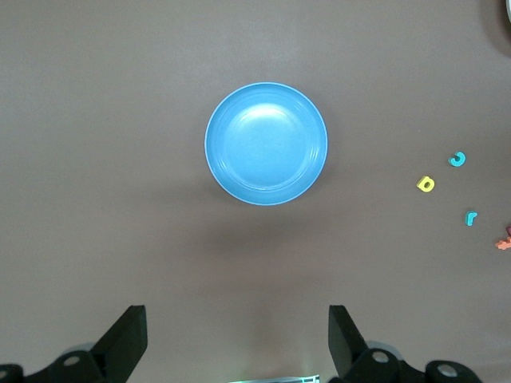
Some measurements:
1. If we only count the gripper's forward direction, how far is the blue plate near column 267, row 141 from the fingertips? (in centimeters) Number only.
36.2
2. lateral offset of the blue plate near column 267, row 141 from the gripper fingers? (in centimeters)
2.5 right
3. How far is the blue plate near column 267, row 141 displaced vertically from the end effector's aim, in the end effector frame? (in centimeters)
12.0 up
